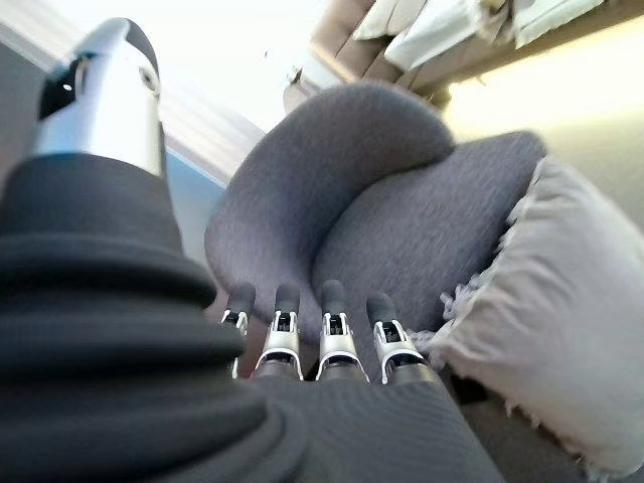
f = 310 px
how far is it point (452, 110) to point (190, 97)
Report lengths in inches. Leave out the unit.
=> 60
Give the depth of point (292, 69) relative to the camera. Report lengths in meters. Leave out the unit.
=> 2.06
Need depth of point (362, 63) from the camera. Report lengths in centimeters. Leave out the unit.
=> 219
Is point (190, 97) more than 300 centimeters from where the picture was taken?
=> Nope.
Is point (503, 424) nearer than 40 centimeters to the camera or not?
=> Nope.
